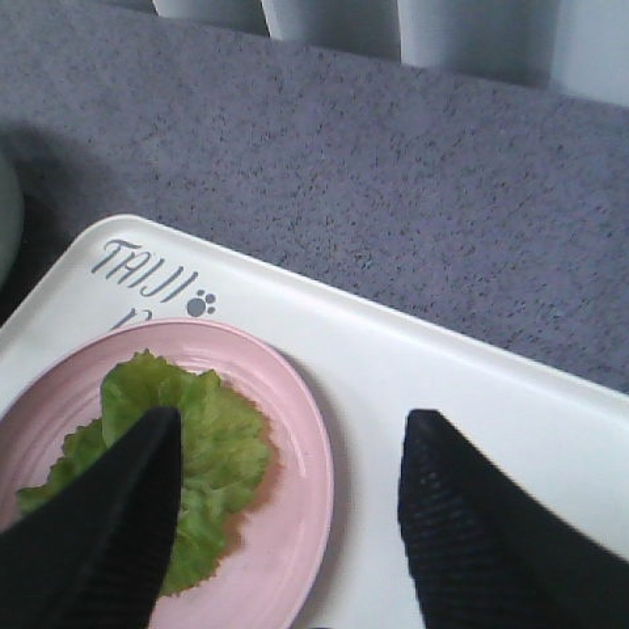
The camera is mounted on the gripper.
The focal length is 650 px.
Input: If the tray at 585,446 were knocked straight sideways toward the closer of the photo's left and right edges, which edge would it head for, left or right?
Output: right
Input: Would cropping away the right half of this picture keep the tray at 585,446 in view?
Output: no
